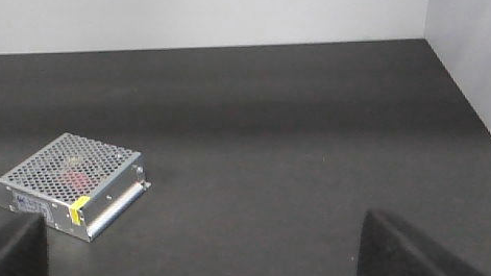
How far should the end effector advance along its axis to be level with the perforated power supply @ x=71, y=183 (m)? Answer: ~0.350 meters
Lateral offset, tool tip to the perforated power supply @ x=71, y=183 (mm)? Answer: left 125 millimeters
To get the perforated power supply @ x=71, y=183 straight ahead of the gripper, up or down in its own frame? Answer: down
